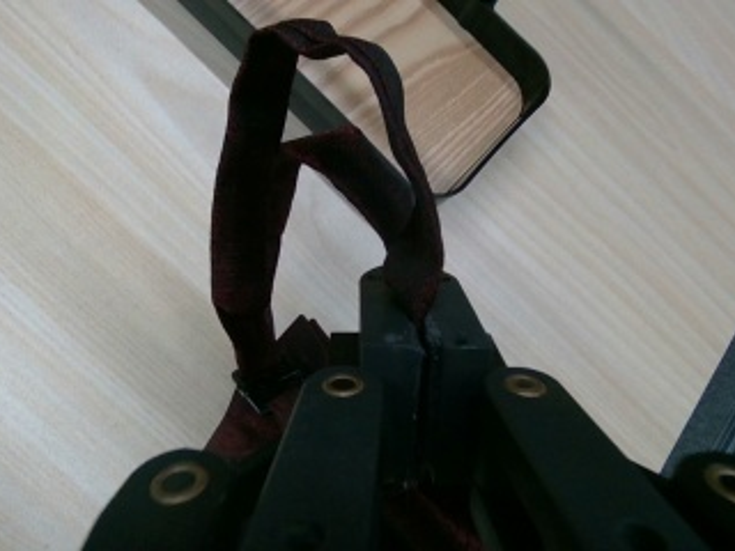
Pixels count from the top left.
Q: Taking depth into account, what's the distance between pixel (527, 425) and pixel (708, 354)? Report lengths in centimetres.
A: 25.6
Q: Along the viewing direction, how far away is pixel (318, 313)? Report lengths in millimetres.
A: 215
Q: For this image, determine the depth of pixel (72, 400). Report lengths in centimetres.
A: 18.5
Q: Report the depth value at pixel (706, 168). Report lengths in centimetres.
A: 29.0
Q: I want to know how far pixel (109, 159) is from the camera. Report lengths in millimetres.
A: 206
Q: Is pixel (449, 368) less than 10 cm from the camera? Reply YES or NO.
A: YES.
